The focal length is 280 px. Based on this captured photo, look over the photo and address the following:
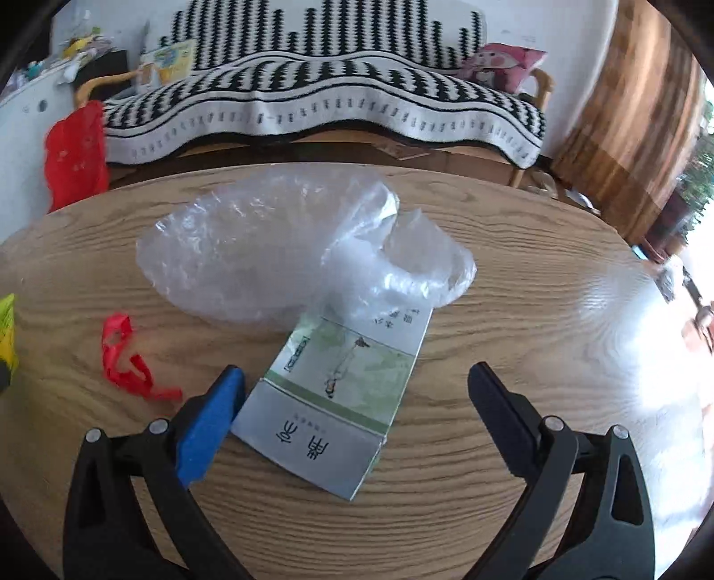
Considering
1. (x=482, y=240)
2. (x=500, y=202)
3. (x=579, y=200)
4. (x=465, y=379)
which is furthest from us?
(x=579, y=200)

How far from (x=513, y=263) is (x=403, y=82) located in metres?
0.648

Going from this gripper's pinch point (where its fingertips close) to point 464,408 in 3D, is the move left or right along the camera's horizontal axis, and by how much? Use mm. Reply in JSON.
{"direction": "right", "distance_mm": 49}

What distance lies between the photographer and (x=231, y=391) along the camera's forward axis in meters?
0.094

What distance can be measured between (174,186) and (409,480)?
288mm

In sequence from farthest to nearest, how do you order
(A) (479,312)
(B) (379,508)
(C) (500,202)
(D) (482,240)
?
1. (C) (500,202)
2. (D) (482,240)
3. (A) (479,312)
4. (B) (379,508)

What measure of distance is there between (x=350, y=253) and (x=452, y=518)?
121 millimetres

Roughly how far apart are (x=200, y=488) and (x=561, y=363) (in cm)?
20.3

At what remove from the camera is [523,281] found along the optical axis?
0.552ft

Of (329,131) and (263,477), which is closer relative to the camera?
(263,477)

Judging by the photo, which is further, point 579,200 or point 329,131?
point 579,200

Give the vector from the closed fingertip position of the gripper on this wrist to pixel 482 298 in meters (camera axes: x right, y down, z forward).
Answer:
(0.075, -0.033, 0.026)

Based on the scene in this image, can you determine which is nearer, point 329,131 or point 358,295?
point 358,295

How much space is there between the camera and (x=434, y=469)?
0.096 metres

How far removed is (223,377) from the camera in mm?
96

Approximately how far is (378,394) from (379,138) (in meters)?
0.721

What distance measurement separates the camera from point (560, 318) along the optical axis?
152mm

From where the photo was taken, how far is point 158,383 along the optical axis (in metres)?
0.104

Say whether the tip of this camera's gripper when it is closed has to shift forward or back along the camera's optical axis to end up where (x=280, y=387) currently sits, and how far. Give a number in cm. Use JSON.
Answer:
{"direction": "back", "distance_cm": 2.9}

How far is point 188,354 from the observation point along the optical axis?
0.381 feet

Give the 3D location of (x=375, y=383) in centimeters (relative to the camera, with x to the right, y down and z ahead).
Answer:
(0.7, 3.6, 10.4)

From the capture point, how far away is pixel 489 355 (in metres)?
0.132

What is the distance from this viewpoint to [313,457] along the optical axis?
0.085 meters

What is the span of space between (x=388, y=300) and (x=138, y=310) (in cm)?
14.5

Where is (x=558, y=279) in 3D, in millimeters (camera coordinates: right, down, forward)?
(159, -10, 175)

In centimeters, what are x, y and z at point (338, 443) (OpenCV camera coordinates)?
(-0.7, 5.5, 8.9)

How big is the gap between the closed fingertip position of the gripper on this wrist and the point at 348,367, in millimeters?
24
